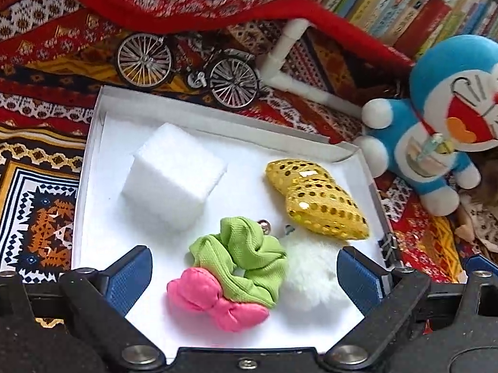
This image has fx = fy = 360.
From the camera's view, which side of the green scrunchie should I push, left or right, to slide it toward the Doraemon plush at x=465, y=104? left
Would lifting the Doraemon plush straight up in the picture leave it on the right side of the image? yes
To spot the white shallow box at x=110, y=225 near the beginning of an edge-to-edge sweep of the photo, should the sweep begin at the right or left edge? left
